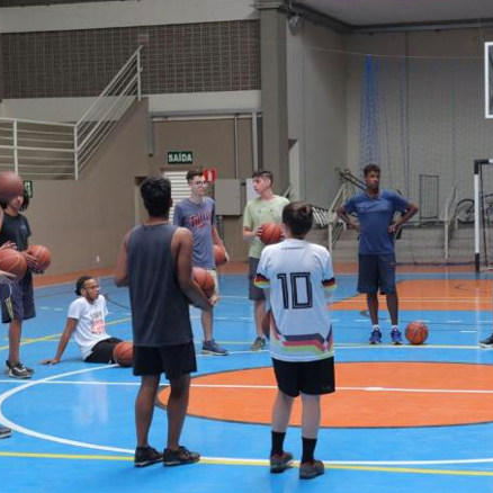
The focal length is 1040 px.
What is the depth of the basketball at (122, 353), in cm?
1019.5
